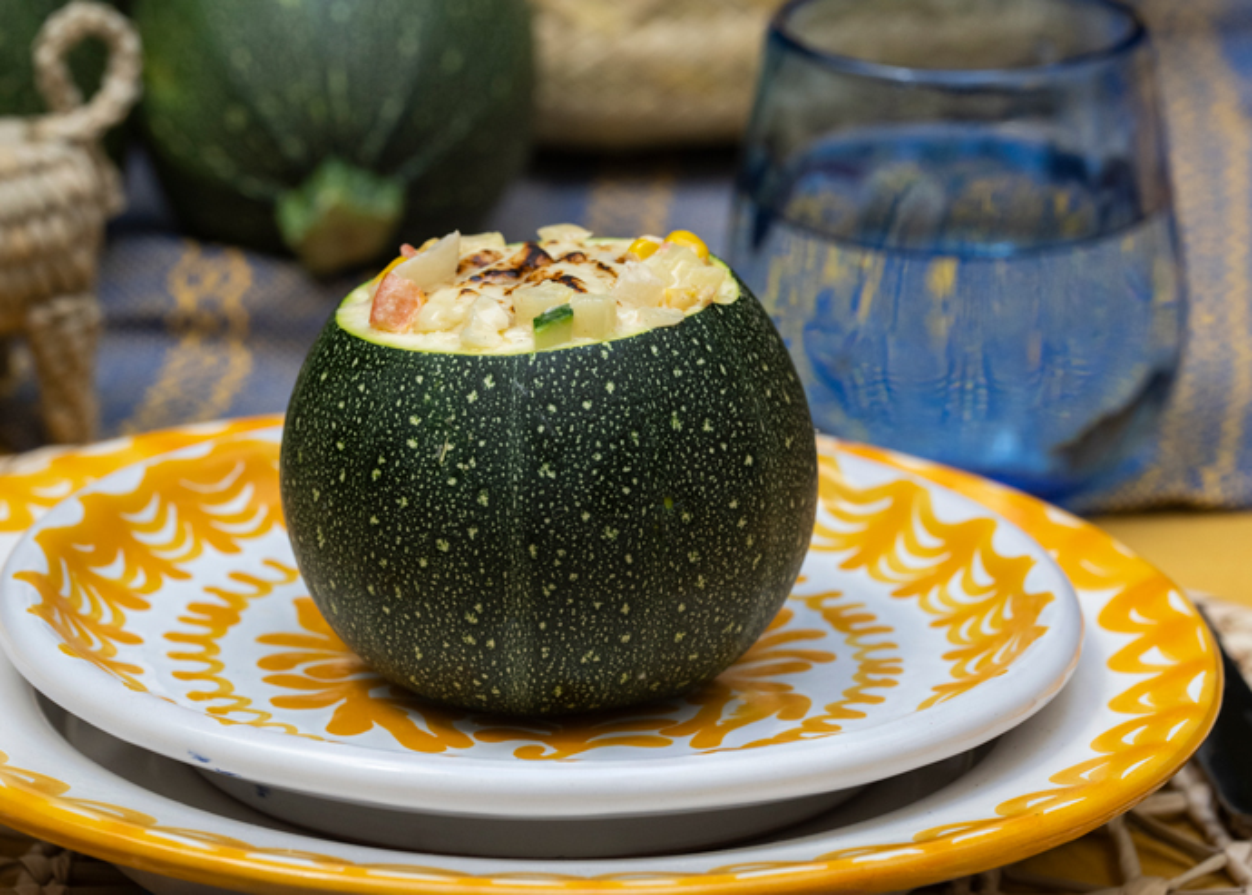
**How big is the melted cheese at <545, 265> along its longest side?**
about 0.078 m

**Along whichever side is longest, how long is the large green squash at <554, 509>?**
about 0.101 m

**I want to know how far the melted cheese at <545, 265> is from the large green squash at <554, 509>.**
about 0.056 m

